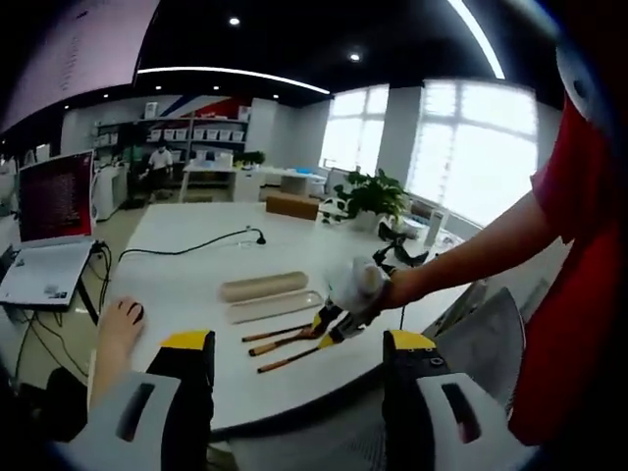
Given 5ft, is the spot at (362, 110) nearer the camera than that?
No.
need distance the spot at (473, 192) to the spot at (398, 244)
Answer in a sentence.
I get 6.5ft.
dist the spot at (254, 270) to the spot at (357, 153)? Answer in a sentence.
It's about 12.3ft.
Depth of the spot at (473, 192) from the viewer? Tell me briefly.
Somewhere near 6.2ft.
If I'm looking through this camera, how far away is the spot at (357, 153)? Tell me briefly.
12.3ft from the camera.
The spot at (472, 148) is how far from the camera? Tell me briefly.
Looks like 5.9ft.
